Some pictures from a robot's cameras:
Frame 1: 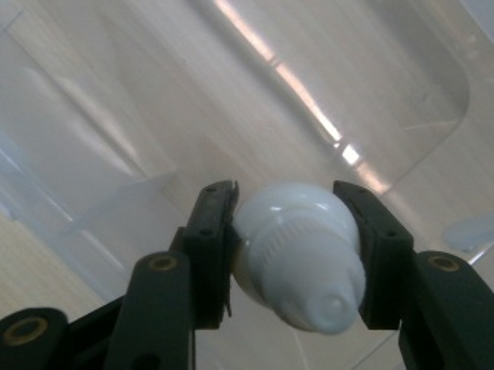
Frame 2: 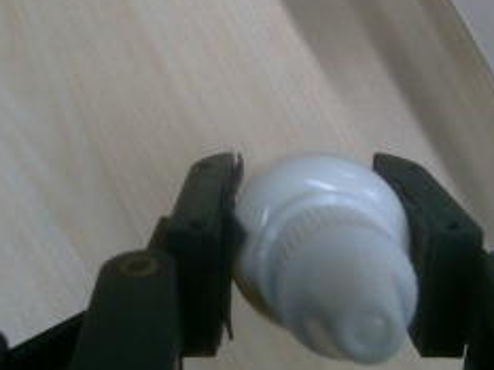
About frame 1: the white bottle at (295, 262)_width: 3.0 cm
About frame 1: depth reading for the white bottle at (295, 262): 6.9 cm
